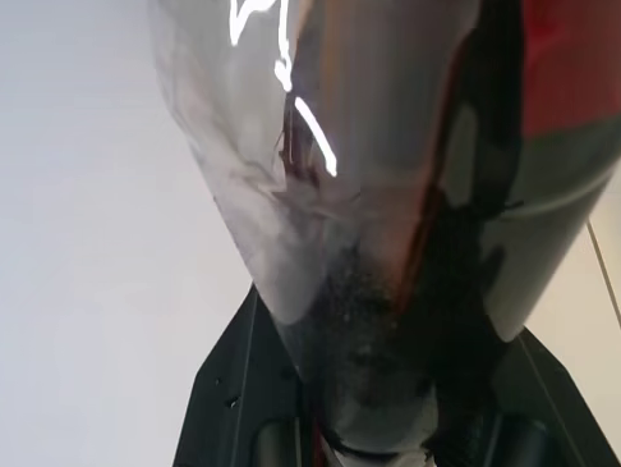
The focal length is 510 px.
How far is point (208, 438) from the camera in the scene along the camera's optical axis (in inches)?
2.36

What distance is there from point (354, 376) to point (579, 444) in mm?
29

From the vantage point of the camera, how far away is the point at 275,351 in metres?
0.07

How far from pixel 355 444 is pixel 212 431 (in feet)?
0.06

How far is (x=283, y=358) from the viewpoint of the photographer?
68 mm

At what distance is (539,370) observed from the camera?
69 millimetres

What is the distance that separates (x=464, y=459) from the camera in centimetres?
6.8

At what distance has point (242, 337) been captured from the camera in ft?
0.23

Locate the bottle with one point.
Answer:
[421,163]

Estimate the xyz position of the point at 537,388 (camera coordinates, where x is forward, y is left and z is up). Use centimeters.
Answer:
(6.6, -3.0, -2.0)

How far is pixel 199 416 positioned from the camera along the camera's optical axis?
2.45 inches

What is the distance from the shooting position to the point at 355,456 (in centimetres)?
6.8

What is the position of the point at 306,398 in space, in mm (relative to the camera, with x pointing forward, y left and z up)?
(65, 1, -21)

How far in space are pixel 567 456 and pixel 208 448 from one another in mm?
42
